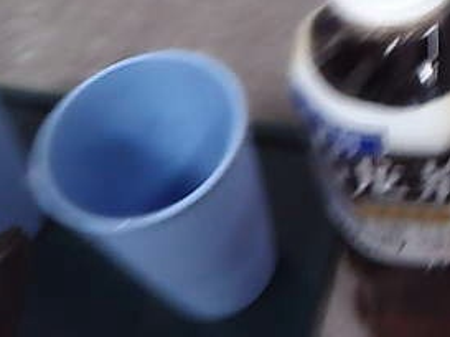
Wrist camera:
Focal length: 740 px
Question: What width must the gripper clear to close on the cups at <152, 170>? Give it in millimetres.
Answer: 110mm or so.

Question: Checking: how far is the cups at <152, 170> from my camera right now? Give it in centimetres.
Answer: Roughly 34.2cm.

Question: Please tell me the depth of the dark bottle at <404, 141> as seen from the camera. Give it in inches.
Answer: 7.4in or so.

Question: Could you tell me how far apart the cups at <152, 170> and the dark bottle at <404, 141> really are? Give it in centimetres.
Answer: About 17.9cm.

